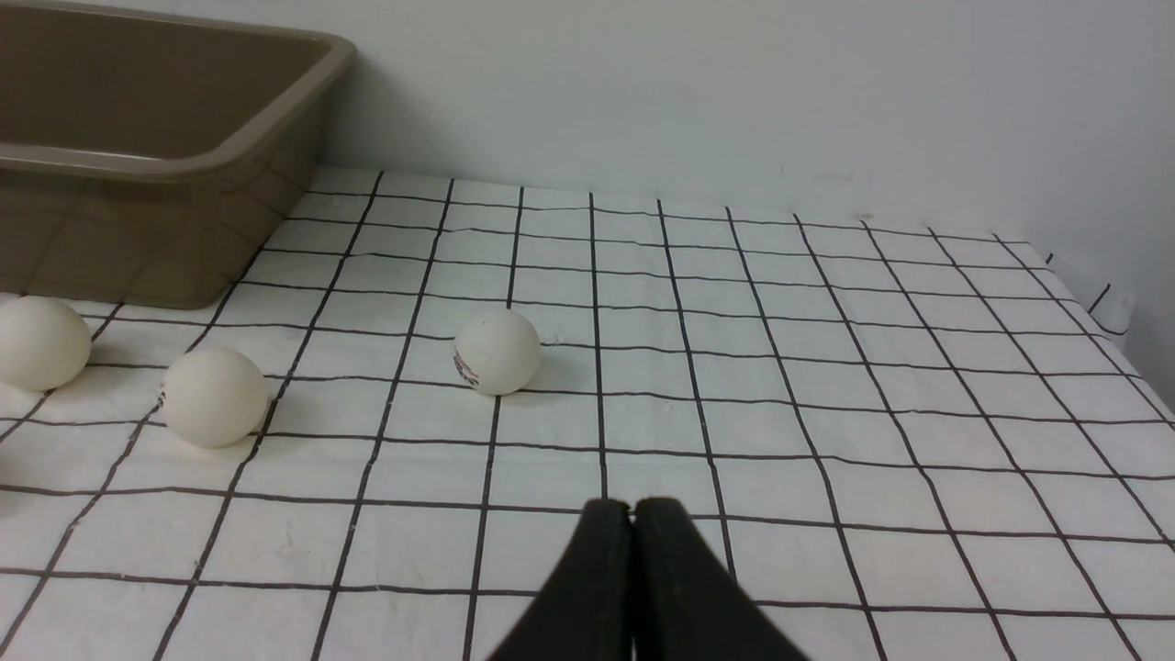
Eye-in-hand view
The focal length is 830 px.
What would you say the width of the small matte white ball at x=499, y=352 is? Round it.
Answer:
That'd be about 4 cm.
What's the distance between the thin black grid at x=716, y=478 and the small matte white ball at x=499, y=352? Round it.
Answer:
Somewhere around 11 cm.
